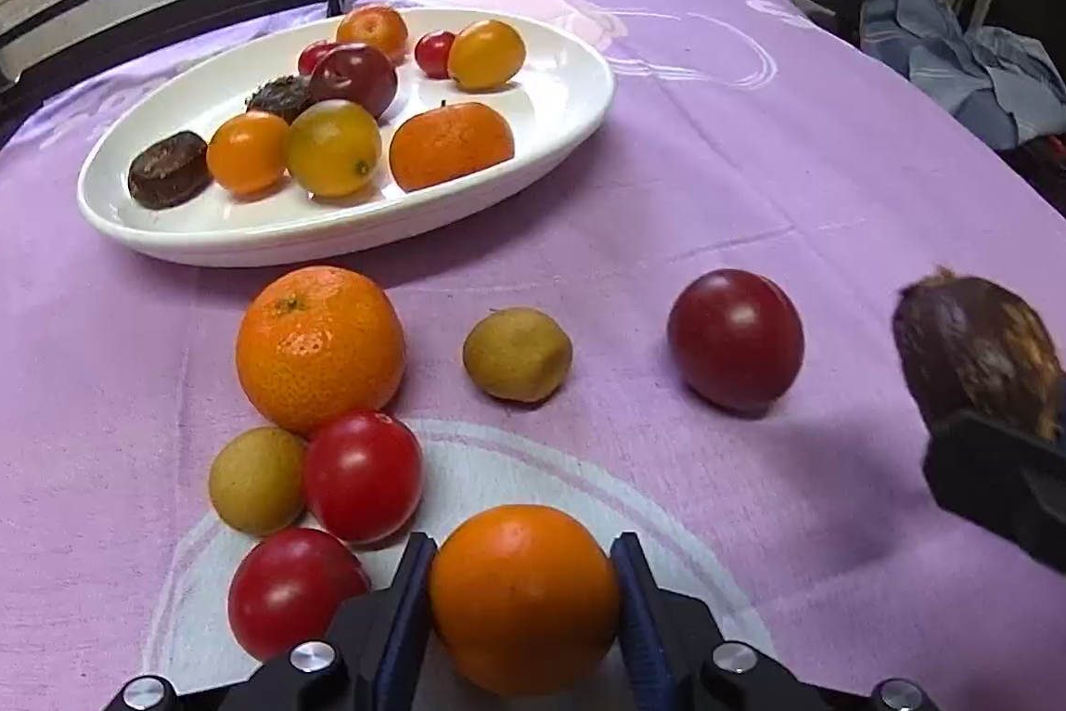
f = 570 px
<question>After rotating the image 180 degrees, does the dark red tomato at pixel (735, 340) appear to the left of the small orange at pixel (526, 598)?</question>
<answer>yes</answer>
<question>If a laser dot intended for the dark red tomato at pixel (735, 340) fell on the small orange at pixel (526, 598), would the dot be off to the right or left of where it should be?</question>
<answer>left</answer>
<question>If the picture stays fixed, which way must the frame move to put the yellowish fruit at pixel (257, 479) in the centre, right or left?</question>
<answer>left</answer>
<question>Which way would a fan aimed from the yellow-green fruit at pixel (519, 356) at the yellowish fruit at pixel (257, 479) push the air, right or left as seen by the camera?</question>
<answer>left</answer>
